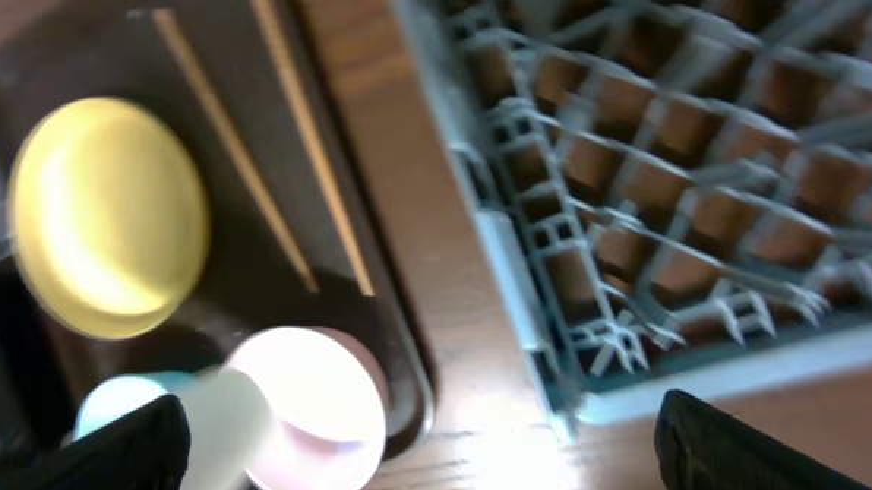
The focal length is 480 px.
shift to point the jaws at the black tray at pixel (92, 51)	Left: 25.6 cm; up: 6.7 cm.
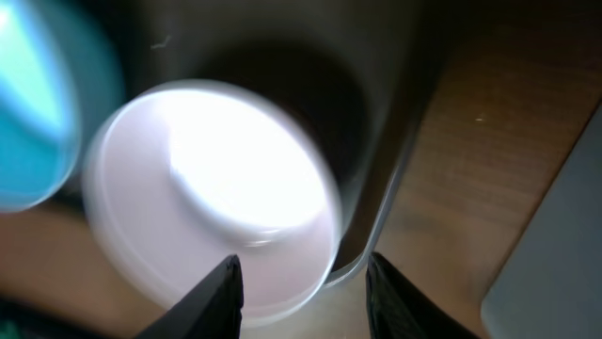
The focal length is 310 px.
shift to point the jaws at the light-blue bowl at pixel (42, 142)	Left: 15.9 cm; up: 0.8 cm.
